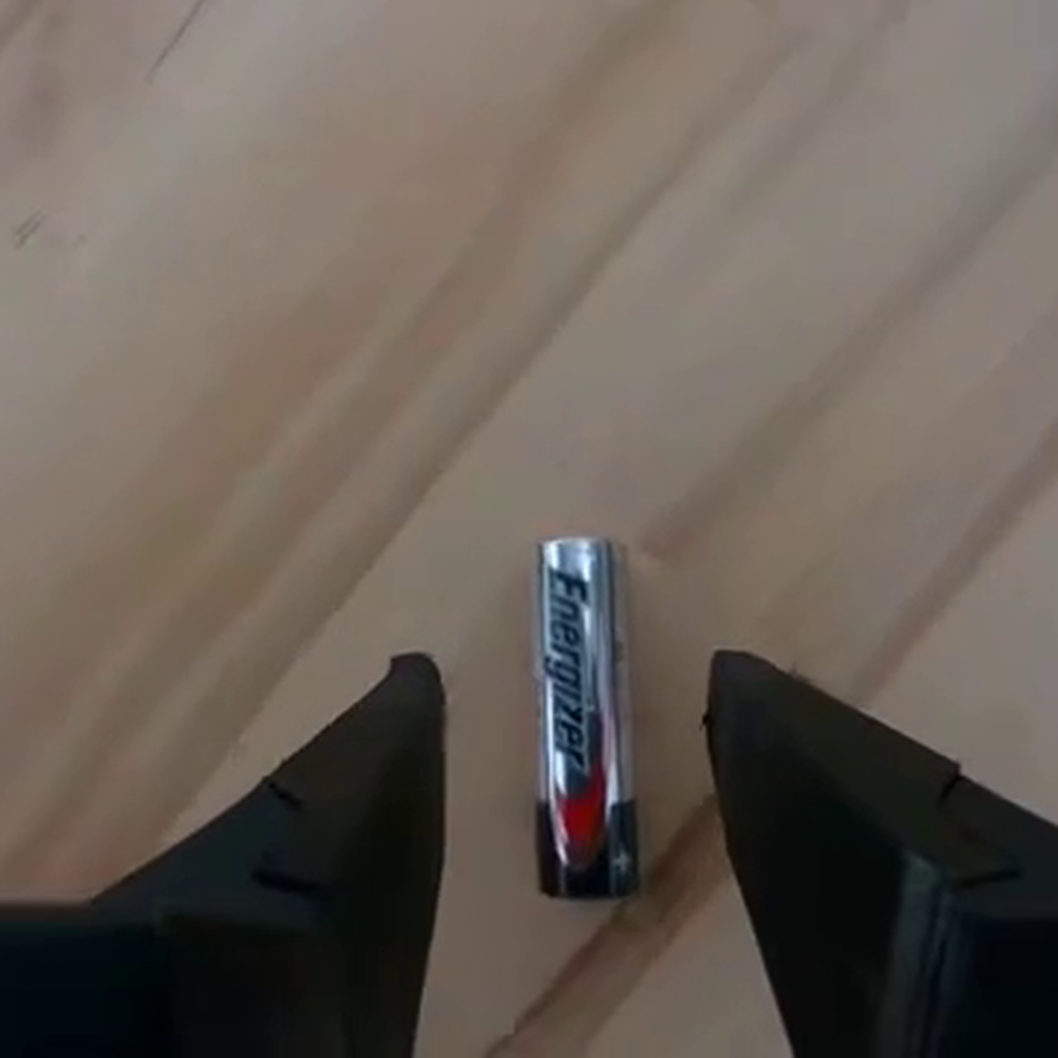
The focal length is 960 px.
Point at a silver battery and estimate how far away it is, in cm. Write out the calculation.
Location: (580, 715)
Edges: (586, 539), (586, 897)
Apparent size = 897 - 539 = 358 px
Physical size ~ 5.0 cm
Distance = focal length * physical size / apparent size = 960 * 5.0 / 358 = 13.4 cm
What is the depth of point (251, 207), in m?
0.160
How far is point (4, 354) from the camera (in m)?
0.163
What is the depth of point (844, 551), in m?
0.141
